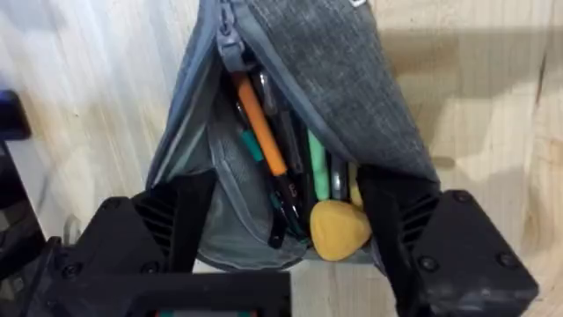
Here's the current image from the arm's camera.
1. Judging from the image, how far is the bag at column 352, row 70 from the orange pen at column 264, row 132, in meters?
0.071m.
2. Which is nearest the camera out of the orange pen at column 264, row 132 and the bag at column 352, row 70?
The bag.
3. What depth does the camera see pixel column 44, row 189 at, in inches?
12.9in.
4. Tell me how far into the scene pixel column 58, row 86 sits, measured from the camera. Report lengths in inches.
11.0in.
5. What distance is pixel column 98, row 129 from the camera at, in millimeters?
283mm.
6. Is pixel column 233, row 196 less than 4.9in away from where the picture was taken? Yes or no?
No.
